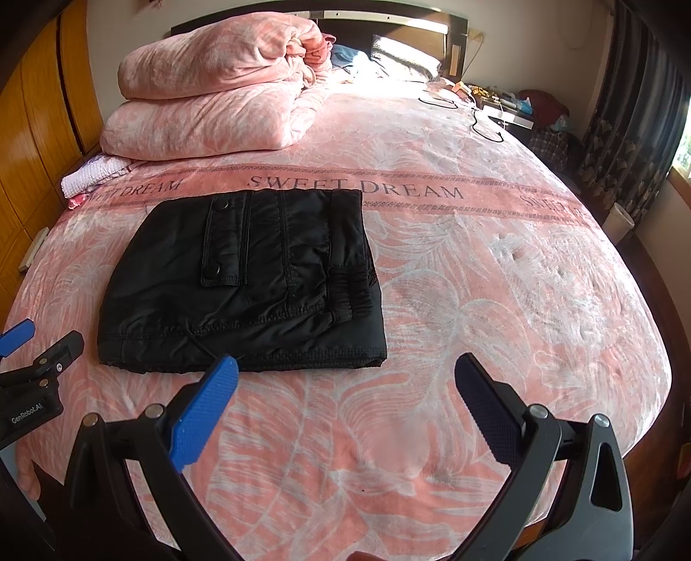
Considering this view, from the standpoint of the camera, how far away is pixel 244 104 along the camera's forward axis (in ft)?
1.521

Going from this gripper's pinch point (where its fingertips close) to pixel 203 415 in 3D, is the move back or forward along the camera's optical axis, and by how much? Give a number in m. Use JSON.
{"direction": "back", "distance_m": 0.052}

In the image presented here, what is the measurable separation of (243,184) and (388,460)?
48.8 centimetres

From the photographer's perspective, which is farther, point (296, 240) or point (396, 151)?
point (396, 151)

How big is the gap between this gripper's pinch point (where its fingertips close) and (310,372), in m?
0.148

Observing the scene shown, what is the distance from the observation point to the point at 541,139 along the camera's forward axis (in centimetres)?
137.9

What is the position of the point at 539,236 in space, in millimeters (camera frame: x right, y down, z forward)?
(376, -92, 415)

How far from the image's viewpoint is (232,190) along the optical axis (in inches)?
17.24

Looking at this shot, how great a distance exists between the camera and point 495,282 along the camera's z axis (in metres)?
0.339

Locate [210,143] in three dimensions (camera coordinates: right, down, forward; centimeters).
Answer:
(-31.8, -32.5, 49.6)

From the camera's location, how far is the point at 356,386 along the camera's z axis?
0.832 ft

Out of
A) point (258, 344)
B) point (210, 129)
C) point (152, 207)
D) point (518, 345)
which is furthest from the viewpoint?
point (210, 129)

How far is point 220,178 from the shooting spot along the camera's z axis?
466 mm

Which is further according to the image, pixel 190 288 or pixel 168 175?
pixel 168 175

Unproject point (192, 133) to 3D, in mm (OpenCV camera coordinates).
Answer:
(-361, -350, 470)

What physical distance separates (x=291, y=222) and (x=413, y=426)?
0.241m

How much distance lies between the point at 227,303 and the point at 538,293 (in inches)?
16.49

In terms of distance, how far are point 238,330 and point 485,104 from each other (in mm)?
1767

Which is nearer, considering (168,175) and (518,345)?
(518,345)

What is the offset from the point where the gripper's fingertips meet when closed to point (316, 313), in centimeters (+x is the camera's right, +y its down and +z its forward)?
(-2.8, -1.0, 9.7)

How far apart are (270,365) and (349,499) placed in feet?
0.495

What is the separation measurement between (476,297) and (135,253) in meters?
0.435

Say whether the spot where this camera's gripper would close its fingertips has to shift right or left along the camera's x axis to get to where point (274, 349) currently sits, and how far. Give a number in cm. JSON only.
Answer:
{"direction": "left", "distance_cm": 6.3}

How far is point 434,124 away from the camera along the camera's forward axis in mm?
713

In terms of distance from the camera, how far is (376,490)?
0.624ft

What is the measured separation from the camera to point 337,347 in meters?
0.233

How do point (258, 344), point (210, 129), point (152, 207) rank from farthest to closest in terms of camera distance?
point (210, 129), point (152, 207), point (258, 344)
